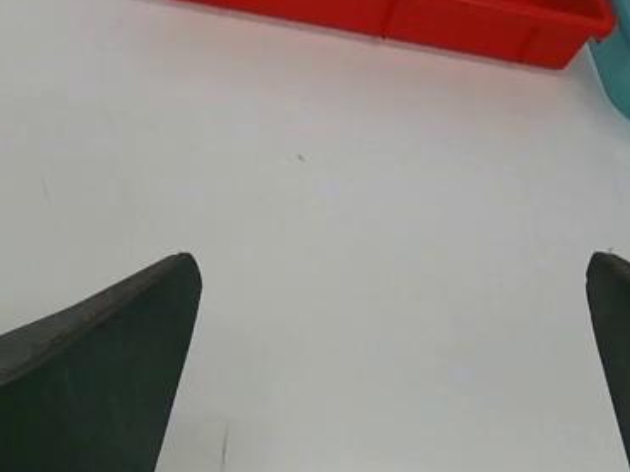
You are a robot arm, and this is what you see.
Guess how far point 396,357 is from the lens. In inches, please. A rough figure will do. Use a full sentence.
The camera sees point 396,357 at a depth of 18in.
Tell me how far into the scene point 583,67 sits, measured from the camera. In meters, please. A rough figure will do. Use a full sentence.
Measured from the camera, point 583,67 is 0.68m away.
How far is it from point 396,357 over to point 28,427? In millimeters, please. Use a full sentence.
The Euclidean distance from point 396,357 to point 28,427 measures 393mm.
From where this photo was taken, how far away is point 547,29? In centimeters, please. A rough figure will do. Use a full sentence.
Point 547,29 lies at roughly 61cm from the camera.
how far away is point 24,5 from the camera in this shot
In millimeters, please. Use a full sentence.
Point 24,5 sits 564mm from the camera.
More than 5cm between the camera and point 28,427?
yes
